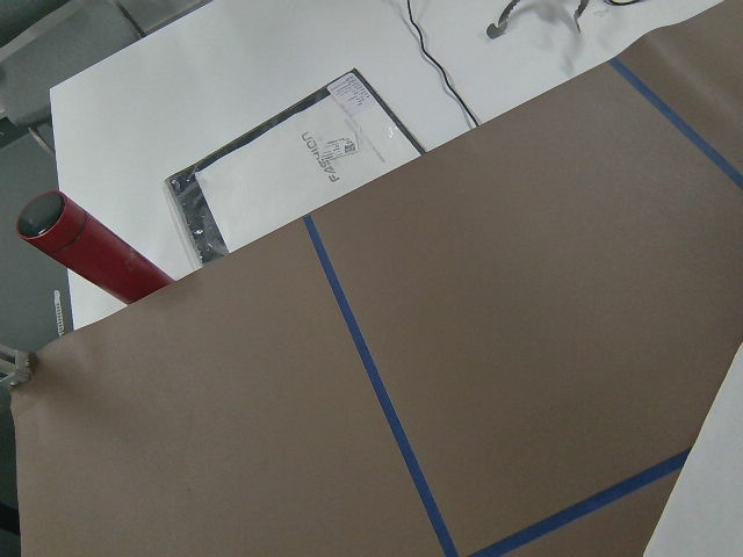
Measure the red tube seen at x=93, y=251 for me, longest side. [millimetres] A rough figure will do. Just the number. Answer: 164
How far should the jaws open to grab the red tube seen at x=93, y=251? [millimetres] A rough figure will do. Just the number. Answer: 59
